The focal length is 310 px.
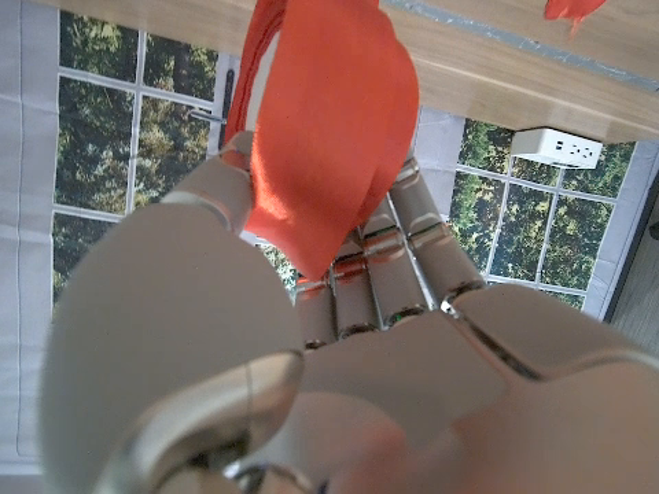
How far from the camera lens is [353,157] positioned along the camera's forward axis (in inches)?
3.75

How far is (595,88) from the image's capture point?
419 millimetres

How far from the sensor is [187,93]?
0.50 metres

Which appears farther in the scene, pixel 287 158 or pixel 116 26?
pixel 116 26

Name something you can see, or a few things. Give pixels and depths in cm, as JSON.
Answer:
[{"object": "red ribbon", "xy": [326, 131], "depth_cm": 9.2}]

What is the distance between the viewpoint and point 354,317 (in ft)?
0.37

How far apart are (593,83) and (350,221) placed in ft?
1.56

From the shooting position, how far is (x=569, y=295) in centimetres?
74.2

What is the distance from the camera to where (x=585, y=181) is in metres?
0.71

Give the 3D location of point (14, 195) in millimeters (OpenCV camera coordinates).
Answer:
(-512, -77, 468)

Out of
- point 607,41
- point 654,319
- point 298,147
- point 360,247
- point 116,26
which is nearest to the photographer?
point 298,147

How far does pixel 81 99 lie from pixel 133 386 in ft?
2.01

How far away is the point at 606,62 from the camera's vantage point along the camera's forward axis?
0.35 m

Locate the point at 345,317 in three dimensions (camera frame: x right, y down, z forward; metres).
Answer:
(0.006, 0.025, 0.115)

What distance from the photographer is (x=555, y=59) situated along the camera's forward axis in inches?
14.26

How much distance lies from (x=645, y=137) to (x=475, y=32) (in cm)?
47.0

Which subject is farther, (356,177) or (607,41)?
(607,41)

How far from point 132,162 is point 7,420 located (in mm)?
501
